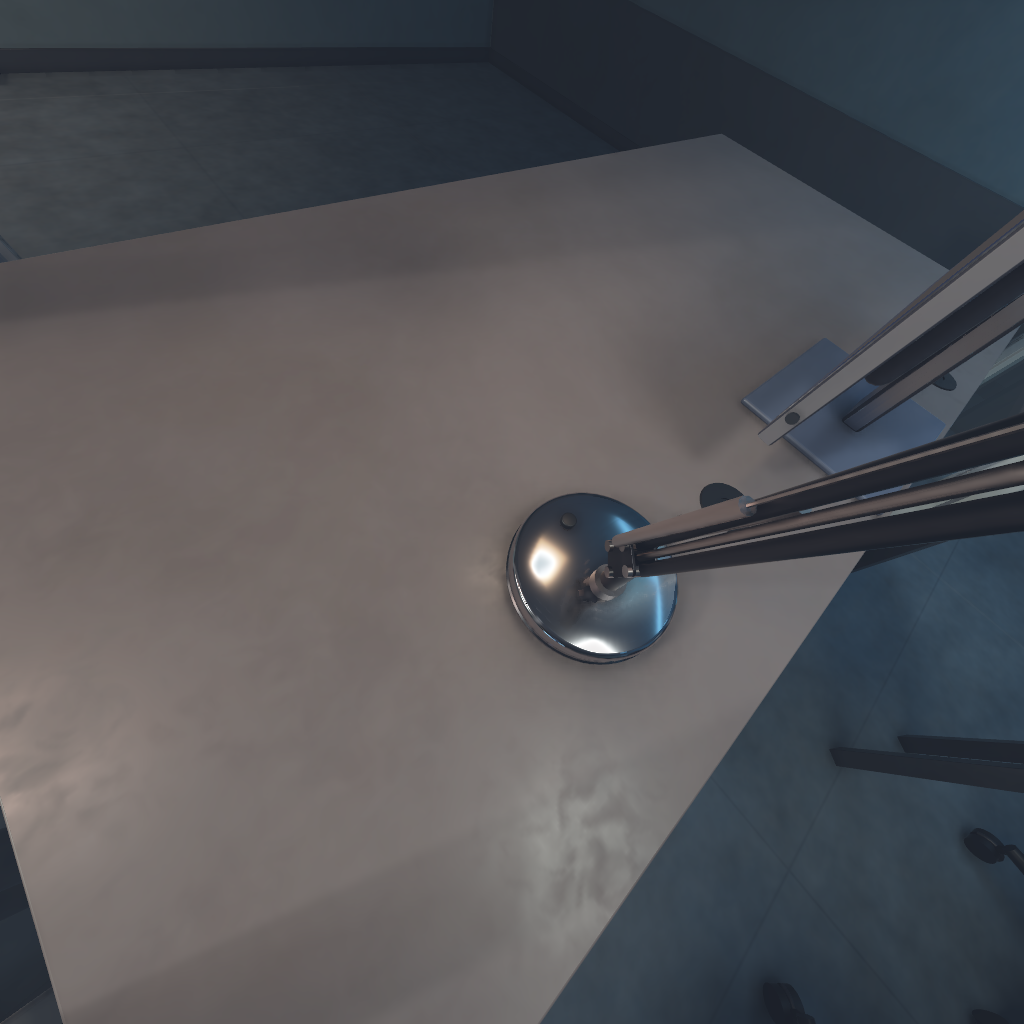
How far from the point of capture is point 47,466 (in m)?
0.30

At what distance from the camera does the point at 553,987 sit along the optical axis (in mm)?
215

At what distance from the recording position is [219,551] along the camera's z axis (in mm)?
293

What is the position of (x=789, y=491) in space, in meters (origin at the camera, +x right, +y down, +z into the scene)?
(0.095, -0.007, 0.129)

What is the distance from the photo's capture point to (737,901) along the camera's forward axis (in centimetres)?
84.7

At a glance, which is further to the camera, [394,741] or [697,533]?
[394,741]

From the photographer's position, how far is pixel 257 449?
33.9 centimetres

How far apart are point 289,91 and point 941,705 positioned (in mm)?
4295

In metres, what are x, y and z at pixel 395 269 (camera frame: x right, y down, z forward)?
(-0.151, -0.315, 0.489)

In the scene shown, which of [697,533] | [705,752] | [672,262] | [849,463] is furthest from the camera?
[672,262]

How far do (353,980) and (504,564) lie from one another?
0.835 ft

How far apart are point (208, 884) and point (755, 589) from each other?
1.472 feet

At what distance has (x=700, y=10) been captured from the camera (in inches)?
81.61

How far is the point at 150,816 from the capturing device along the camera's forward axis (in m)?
0.22

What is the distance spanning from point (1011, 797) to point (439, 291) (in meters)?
1.93

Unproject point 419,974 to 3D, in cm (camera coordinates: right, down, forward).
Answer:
(-5.1, 25.7, 20.9)

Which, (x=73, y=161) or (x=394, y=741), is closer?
(x=394, y=741)

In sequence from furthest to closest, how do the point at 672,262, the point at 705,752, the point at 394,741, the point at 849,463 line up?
the point at 672,262 > the point at 849,463 > the point at 705,752 > the point at 394,741

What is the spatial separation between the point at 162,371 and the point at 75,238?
1.95 metres

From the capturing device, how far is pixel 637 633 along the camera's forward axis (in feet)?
0.95

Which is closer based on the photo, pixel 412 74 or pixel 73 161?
pixel 73 161

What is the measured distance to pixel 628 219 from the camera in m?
0.66

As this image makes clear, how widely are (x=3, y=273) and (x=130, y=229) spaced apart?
1771 mm
